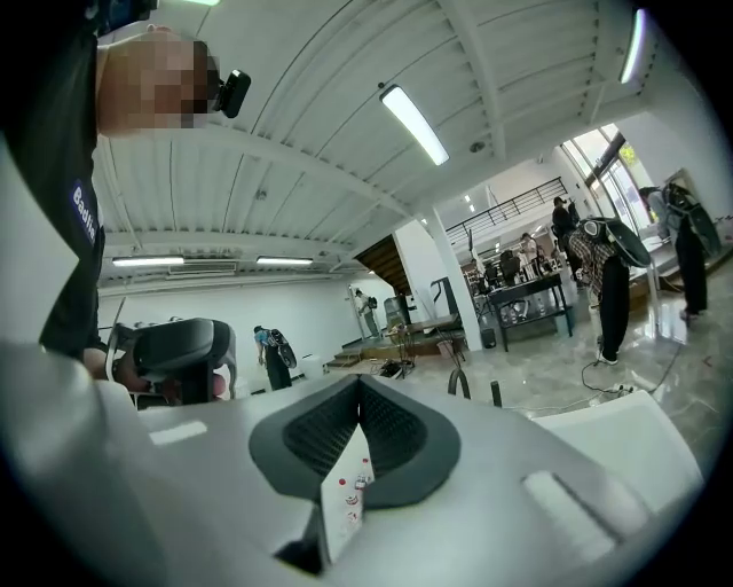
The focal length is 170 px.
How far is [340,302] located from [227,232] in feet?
13.370

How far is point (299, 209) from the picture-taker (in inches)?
98.03

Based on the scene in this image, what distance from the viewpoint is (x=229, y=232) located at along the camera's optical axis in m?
2.350

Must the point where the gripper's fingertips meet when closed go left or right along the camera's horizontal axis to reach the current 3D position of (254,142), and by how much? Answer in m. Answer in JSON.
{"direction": "left", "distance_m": 0.974}

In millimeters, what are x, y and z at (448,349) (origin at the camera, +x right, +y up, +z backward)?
(1499, -1035, -2751)

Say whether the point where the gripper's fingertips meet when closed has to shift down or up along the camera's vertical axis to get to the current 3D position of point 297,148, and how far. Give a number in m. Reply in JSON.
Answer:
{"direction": "up", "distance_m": 1.548}

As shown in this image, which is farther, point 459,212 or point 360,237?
point 459,212

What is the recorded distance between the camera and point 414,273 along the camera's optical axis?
11.946 feet

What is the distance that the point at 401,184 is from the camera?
7.583 feet

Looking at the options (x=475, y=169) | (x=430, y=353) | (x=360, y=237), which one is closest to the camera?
(x=475, y=169)

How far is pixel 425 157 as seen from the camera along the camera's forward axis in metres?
2.029

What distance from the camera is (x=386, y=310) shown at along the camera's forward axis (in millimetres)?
5102

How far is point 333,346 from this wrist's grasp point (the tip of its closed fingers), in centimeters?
542.7

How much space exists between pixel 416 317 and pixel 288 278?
141.81 inches

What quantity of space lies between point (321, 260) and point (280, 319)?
1912 mm

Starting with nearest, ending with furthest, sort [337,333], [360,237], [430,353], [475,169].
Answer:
[475,169] → [430,353] → [360,237] → [337,333]

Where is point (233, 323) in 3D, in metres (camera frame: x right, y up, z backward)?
(-3.039, -0.805, -3.494)

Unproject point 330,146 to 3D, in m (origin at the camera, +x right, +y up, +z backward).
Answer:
(-0.350, 1.580, -1.573)

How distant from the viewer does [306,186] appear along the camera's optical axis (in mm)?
2069

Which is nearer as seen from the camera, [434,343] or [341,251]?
[434,343]

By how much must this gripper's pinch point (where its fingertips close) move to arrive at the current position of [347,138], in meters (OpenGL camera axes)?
(-0.151, 1.692, -1.414)

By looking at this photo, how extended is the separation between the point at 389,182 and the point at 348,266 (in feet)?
11.721

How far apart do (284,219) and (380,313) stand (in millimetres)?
4737

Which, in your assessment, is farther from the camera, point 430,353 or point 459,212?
point 459,212

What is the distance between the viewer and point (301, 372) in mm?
4195

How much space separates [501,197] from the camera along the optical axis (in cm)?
574.3

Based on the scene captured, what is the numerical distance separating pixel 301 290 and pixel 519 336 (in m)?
5.266
